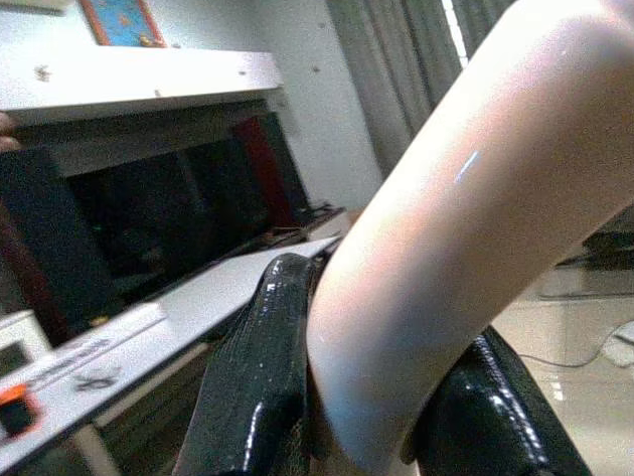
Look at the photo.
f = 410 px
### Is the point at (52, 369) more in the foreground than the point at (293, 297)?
no

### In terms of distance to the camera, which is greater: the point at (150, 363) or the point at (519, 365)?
the point at (150, 363)

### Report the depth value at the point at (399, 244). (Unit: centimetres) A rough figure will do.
6 cm

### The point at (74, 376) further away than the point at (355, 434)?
yes

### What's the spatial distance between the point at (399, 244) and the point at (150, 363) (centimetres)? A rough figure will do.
99 cm

